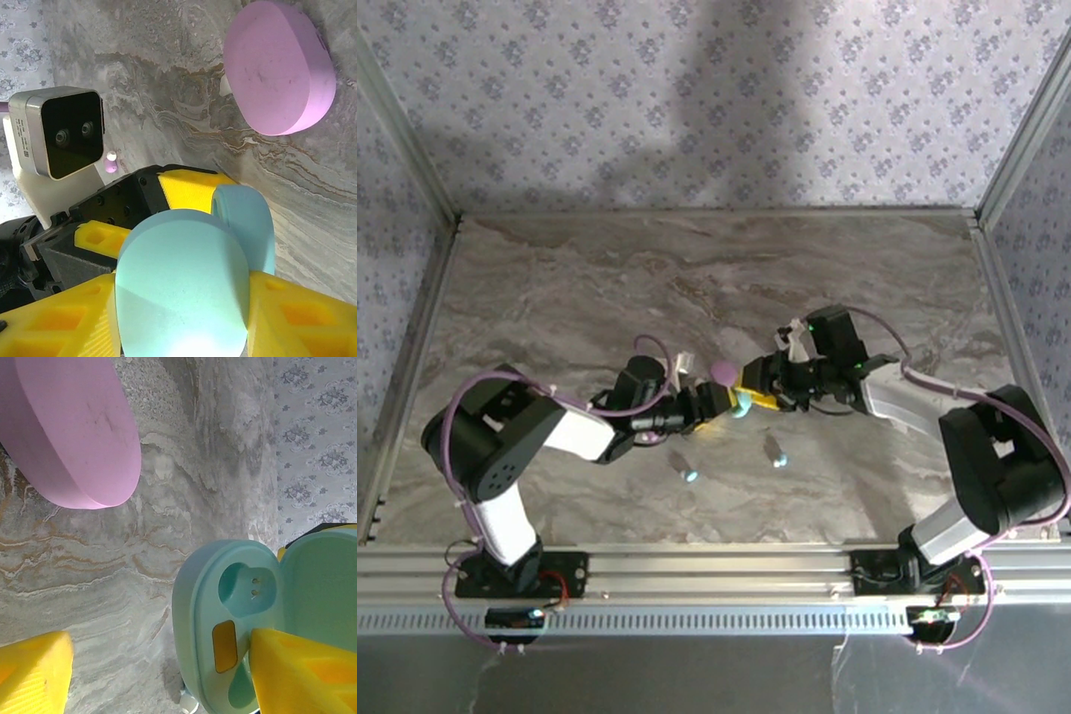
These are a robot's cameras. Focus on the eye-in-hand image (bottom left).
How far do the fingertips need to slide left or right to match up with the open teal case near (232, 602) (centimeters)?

Right 2.4 centimeters

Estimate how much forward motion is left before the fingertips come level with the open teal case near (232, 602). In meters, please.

0.007 meters

